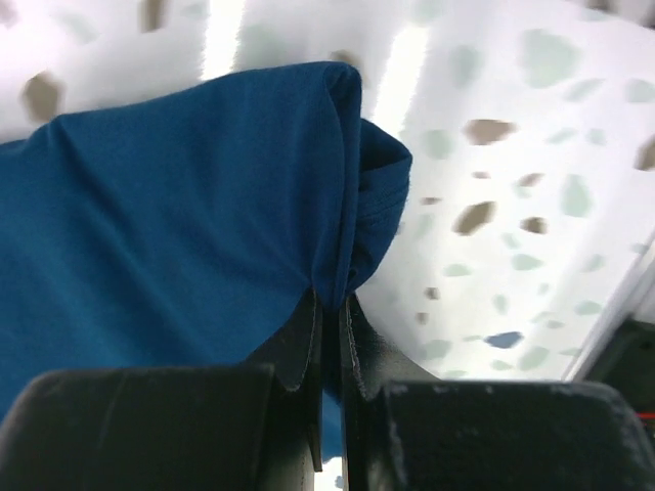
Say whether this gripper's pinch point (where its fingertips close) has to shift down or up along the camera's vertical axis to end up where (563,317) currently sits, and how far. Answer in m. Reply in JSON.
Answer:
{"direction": "down", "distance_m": 0.021}

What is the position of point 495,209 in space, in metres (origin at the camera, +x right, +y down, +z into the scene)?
(0.080, -0.021, 0.201)

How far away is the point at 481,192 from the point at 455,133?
0.109ft

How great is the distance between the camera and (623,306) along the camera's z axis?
23.6cm

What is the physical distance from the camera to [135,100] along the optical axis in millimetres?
164

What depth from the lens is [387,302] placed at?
0.720 feet

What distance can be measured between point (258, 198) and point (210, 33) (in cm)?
7.1

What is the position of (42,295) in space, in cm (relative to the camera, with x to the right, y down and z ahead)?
(-13.2, 1.9, 17.9)

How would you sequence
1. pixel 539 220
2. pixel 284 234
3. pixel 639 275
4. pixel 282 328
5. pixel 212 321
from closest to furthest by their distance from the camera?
pixel 282 328 → pixel 284 234 → pixel 212 321 → pixel 539 220 → pixel 639 275

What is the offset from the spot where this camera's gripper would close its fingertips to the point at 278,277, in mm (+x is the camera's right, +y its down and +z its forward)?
(-20, -8, 1)

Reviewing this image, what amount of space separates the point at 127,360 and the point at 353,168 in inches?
5.60

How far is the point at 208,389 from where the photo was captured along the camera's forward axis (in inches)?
1.27

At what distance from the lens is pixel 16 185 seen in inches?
6.29

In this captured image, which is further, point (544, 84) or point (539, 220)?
point (539, 220)

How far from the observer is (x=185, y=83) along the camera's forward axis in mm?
162

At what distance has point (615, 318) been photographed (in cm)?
24.0

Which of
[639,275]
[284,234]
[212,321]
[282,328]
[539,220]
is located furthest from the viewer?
[639,275]

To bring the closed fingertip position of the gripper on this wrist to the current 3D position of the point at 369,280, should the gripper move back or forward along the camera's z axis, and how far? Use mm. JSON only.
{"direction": "forward", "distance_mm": 63}

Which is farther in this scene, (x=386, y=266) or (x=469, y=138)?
(x=386, y=266)

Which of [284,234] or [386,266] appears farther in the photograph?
[386,266]

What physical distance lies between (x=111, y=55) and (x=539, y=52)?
176 millimetres

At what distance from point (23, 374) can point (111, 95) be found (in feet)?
0.469

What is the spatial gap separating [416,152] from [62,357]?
0.637 ft

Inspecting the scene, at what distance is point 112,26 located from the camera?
5.96 inches

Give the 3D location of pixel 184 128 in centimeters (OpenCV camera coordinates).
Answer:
(-5.5, -4.5, 14.7)

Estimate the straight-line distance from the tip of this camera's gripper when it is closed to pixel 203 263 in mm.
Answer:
55

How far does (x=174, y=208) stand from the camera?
0.157 metres
